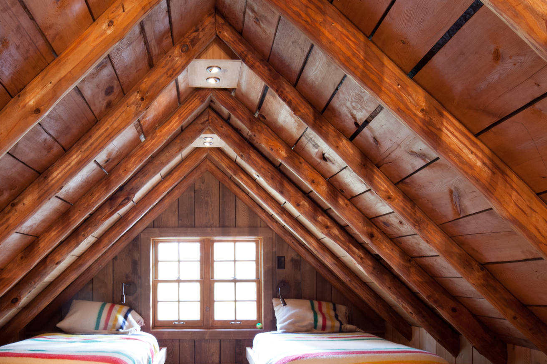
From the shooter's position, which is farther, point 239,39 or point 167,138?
point 167,138

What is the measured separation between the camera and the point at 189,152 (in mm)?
4283

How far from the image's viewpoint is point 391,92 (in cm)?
172

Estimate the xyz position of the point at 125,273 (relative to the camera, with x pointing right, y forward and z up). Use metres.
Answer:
(-1.37, 4.98, -0.84)

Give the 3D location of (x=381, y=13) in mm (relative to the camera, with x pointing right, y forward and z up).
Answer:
(294, 1646, 464)

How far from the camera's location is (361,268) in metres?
3.58

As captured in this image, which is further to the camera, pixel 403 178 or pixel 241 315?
pixel 241 315

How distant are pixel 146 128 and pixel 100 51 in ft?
4.14

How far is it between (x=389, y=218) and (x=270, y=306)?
2.68 meters

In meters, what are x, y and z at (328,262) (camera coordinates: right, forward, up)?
(0.41, 4.27, -0.62)

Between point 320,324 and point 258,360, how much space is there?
0.76 m

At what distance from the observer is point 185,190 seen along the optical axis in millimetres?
5034

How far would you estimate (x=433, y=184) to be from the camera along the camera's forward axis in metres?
2.13

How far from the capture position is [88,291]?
4.90 meters

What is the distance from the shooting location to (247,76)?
2701mm

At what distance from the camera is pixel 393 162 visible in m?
2.21

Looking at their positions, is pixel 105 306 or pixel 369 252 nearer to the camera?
pixel 369 252

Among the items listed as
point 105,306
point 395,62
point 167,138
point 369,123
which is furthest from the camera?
point 105,306

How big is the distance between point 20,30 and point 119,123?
0.79 meters

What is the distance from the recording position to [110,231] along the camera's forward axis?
13.5ft

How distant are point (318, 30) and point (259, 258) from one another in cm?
373

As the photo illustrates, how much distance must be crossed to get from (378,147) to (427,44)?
2.16ft

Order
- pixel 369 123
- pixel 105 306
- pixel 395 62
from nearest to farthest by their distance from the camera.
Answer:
pixel 395 62
pixel 369 123
pixel 105 306
